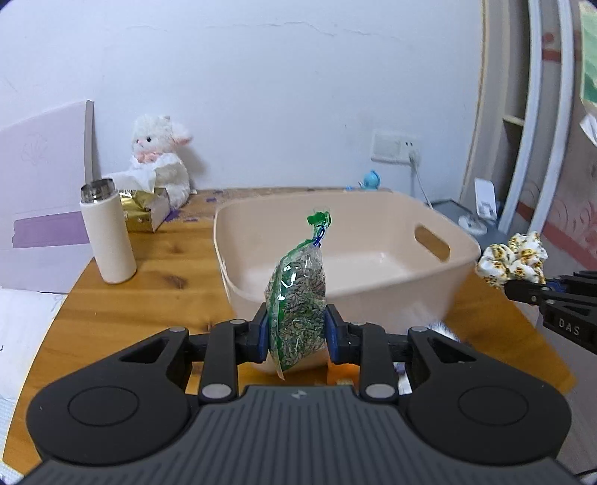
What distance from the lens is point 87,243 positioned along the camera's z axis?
595 millimetres

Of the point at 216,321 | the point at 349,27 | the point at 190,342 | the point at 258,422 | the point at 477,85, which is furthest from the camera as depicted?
the point at 477,85

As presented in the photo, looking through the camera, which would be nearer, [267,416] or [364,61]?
[267,416]

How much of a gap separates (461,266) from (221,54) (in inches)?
26.33

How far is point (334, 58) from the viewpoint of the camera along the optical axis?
0.60 m

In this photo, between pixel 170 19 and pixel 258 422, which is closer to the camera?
pixel 258 422

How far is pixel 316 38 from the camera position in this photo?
567 millimetres

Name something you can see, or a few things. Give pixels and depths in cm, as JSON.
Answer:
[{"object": "bin", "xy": [346, 257], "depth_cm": 45.2}, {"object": "flask", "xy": [108, 231], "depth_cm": 32.3}, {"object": "table", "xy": [157, 295], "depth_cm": 35.5}, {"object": "scrunchie", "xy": [512, 260], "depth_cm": 19.3}]

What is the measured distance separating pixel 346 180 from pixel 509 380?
2.530ft

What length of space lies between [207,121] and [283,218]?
41.8 cm

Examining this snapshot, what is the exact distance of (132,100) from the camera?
1.813ft

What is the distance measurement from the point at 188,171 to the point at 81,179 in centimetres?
30.1

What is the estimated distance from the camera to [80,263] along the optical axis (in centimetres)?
60.7

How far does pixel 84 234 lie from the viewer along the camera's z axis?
1.919 feet

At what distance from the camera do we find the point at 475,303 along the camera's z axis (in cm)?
37.1

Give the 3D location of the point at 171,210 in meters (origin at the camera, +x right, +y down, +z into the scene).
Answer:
(-0.290, -0.072, 0.591)

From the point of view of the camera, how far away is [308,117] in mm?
676

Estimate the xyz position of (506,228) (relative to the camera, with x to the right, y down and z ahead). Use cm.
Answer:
(68.8, -4.3, 73.0)
